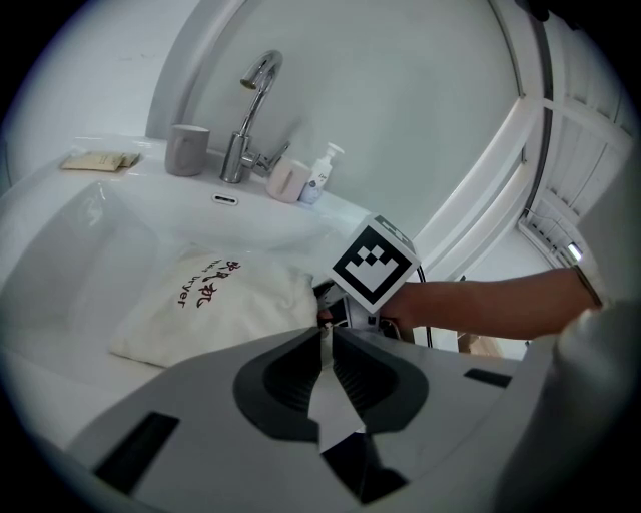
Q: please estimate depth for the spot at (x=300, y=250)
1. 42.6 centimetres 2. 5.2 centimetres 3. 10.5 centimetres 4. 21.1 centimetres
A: 1. 42.6 centimetres
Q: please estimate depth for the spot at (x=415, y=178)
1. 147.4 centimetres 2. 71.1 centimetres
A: 2. 71.1 centimetres
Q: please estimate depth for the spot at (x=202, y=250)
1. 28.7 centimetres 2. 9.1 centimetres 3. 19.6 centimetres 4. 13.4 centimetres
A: 1. 28.7 centimetres
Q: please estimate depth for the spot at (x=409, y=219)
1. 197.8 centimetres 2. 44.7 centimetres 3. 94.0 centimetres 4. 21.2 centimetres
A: 3. 94.0 centimetres
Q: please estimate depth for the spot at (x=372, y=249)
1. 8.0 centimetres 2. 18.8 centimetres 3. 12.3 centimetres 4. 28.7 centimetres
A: 3. 12.3 centimetres
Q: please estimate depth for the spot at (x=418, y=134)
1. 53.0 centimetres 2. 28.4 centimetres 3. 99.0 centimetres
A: 1. 53.0 centimetres
